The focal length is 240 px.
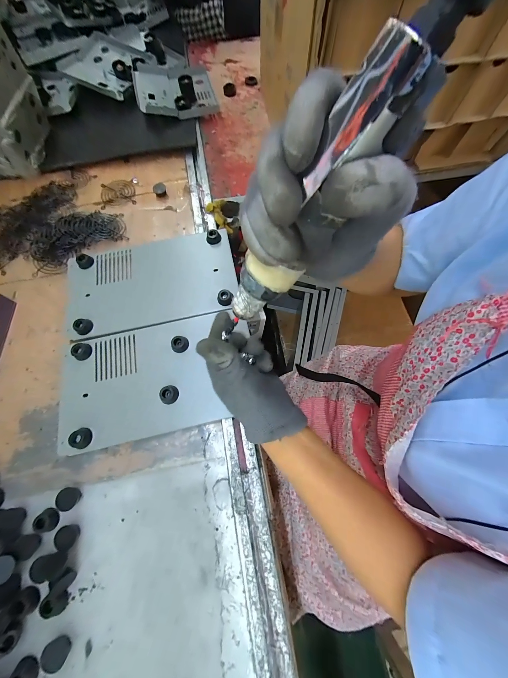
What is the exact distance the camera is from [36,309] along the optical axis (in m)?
0.385

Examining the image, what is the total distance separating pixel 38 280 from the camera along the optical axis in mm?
402

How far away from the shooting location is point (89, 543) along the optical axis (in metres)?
0.287

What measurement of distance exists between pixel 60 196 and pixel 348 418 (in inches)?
25.53

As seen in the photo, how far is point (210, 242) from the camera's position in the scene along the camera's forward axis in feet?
1.333

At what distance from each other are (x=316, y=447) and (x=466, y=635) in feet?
0.467

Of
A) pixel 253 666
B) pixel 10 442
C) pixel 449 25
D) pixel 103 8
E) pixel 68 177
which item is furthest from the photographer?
pixel 103 8

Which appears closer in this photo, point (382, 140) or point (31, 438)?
point (382, 140)

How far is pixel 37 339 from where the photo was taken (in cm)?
36.8

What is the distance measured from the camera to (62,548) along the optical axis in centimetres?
27.5

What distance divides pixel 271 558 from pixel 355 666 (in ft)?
3.565

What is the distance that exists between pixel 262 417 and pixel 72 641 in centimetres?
32.4

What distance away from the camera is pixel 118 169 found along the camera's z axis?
489mm

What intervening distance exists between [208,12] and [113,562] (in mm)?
1077

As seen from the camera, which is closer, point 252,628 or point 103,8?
point 252,628

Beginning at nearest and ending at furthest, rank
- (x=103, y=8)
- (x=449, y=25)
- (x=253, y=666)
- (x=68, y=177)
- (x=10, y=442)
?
(x=449, y=25) < (x=253, y=666) < (x=10, y=442) < (x=68, y=177) < (x=103, y=8)

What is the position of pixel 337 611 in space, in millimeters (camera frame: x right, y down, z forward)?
(121, 394, 350)

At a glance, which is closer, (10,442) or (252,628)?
(252,628)

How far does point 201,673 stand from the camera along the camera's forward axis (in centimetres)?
25.2

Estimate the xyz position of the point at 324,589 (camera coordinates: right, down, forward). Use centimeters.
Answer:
(9.9, 35.4, 34.2)

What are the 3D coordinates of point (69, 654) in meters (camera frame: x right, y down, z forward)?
(-0.197, 0.336, 0.258)

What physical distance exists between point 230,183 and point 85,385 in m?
0.441

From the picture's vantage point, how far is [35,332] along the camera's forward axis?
1.222 feet
